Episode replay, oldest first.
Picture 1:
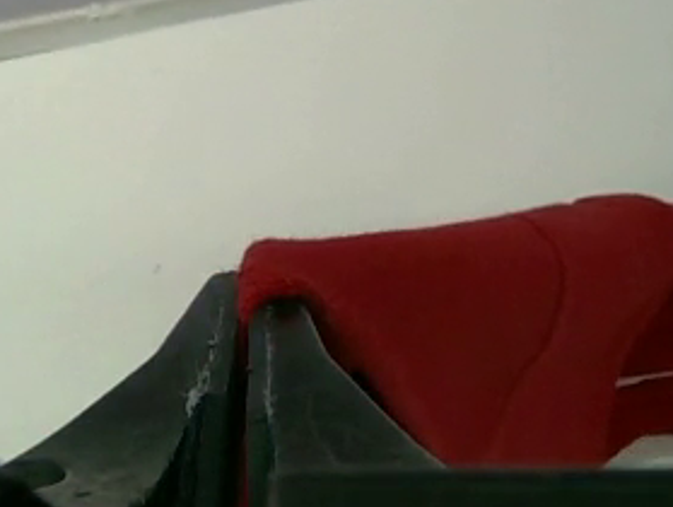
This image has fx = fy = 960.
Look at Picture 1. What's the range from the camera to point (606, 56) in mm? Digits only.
633

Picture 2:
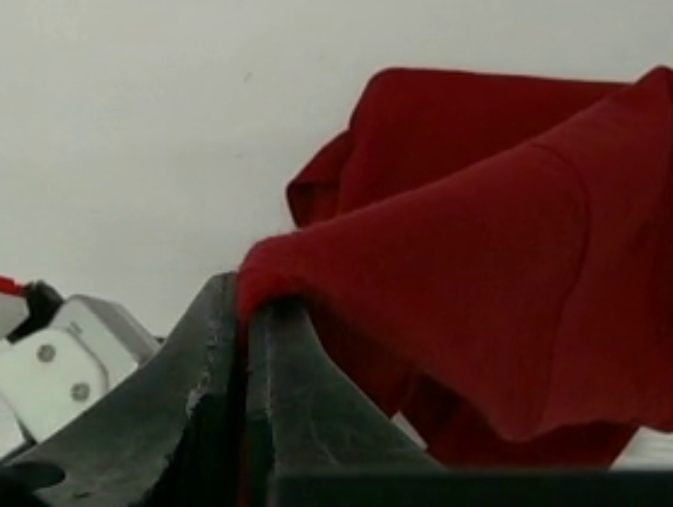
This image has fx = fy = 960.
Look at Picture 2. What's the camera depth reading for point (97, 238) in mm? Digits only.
555

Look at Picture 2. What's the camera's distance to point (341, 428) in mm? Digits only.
86

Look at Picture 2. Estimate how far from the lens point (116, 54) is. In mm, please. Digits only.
583

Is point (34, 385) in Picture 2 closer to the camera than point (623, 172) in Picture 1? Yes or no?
yes

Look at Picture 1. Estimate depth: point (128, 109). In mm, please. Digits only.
667

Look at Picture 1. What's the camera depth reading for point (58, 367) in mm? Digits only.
601

